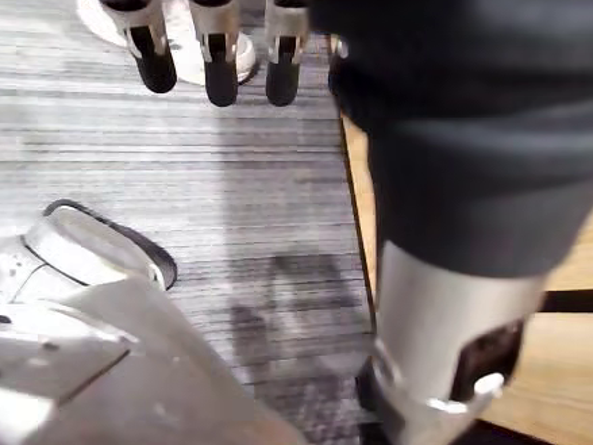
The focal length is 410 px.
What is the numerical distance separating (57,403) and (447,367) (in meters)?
0.110

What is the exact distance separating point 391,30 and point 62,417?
0.130 m

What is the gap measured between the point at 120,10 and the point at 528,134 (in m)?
0.113

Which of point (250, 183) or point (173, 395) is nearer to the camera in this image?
point (173, 395)

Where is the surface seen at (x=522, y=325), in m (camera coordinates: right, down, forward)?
(0.043, 0.020, 0.084)

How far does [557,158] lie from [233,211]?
2.113ft

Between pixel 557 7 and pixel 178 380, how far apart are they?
0.158 metres

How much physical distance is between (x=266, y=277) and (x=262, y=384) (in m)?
0.162

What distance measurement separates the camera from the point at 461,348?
85 mm

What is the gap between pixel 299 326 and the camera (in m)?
0.687

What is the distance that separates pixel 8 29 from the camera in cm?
62.9

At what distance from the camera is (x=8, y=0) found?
2.092 ft

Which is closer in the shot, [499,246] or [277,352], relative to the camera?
[499,246]

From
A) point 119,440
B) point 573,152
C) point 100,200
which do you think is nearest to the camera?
point 573,152

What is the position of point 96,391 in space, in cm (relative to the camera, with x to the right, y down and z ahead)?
(-6.5, 5.5, 13.2)

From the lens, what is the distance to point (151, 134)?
2.193 ft

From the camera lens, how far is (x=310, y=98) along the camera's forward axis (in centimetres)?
77.1

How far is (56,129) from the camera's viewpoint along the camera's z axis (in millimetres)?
622

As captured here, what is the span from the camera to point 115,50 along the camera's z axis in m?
0.675

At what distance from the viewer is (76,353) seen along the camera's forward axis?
15.6cm

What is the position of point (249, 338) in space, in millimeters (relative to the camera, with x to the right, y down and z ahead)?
(-76, 183, 658)

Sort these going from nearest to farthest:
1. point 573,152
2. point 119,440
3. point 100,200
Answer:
point 573,152, point 119,440, point 100,200

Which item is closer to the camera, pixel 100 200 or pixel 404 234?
pixel 404 234
